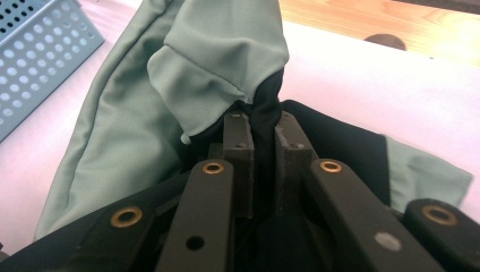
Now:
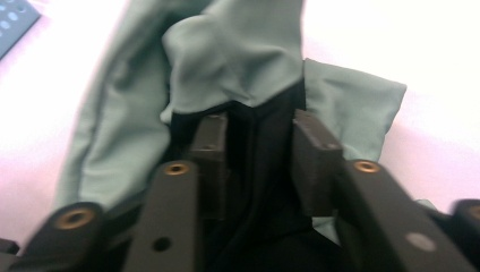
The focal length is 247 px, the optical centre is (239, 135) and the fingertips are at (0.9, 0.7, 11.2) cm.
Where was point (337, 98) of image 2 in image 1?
[417, 181]
